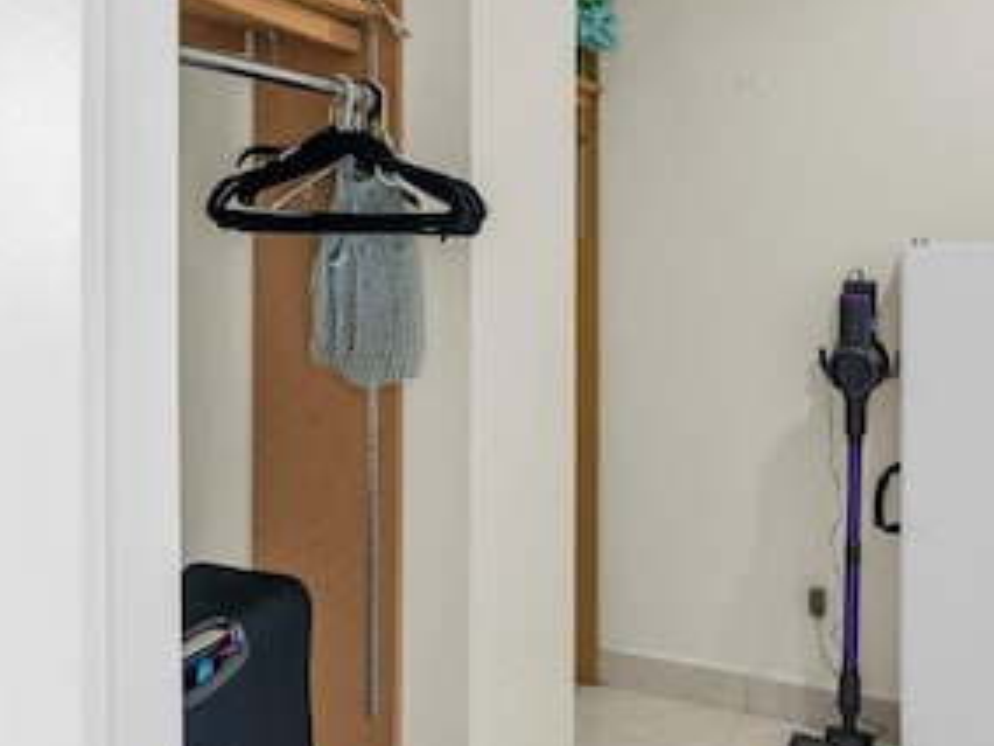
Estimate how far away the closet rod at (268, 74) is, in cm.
152.7
